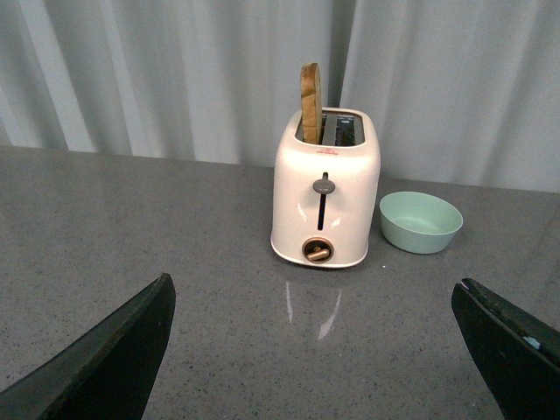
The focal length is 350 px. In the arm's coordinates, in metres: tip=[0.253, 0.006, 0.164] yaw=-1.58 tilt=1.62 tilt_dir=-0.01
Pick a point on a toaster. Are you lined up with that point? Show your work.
Toaster: at (325, 181)
Where the gripper would land if lowered vertically: below the picture
Gap right in the picture ≈ 0.043 m
Gap up in the picture ≈ 0.265 m
Picture right, in the arm's axes = (cos(yaw), sin(yaw)) = (cos(-1.58), sin(-1.58)) = (-0.009, -1.000)
Picture up, in the arm's axes = (-sin(yaw), cos(yaw)) = (1.000, -0.009)
Move = gap right * picture right + gap up * picture up = 0.043 * (-0.009, -1.000) + 0.265 * (1.000, -0.009) = (0.265, -0.045) m
Target = tip + move = (0.253, 0.006) + (0.265, -0.045) = (0.518, -0.039) m
Distance to move = sqrt(0.265^2 + (-0.045)^2) = 0.269 m
Lined up (within 0.02 m)? 0.269 >= 0.02, so no
